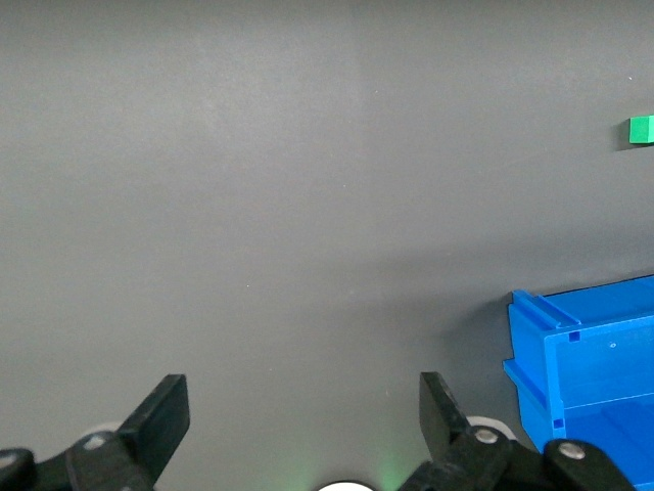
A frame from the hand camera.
> Could you check which is nearer to the camera, pixel (x=181, y=169) or pixel (x=144, y=461)?
Options: pixel (x=144, y=461) | pixel (x=181, y=169)
pixel (x=144, y=461)
> Would you say pixel (x=104, y=444) or pixel (x=508, y=177) is farther from the camera?
Options: pixel (x=104, y=444) | pixel (x=508, y=177)
pixel (x=508, y=177)
> Can you tell if pixel (x=562, y=86) is more than 20 cm away from the camera?
Options: Yes | No
Yes
> Please tell me the depth of pixel (x=628, y=69) as seen from the camera.
Options: 104.4 cm | 203.9 cm | 53.4 cm
53.4 cm
